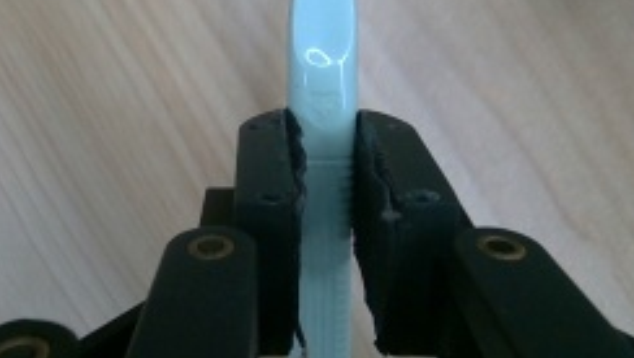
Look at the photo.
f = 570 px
depth offset the surface at (110,37) relative to the surface at (331,216) (millimetres): 36
the surface at (385,120) vs the surface at (245,286) nearer camera: surface at (245,286)
the surface at (591,258) observed depth (millimetres): 152
the surface at (419,341) vs the surface at (604,307) nearer: surface at (419,341)
